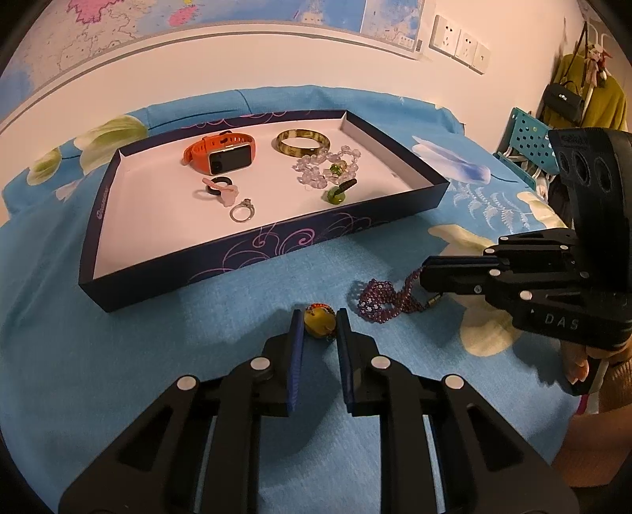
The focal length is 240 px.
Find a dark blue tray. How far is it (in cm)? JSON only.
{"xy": [277, 247], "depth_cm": 14.9}
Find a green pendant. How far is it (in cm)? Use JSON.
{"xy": [336, 194], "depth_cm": 19.2}
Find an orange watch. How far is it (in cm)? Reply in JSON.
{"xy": [221, 152], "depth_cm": 19.1}
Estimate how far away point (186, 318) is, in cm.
12.0
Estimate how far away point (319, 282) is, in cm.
15.0
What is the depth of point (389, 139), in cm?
25.1
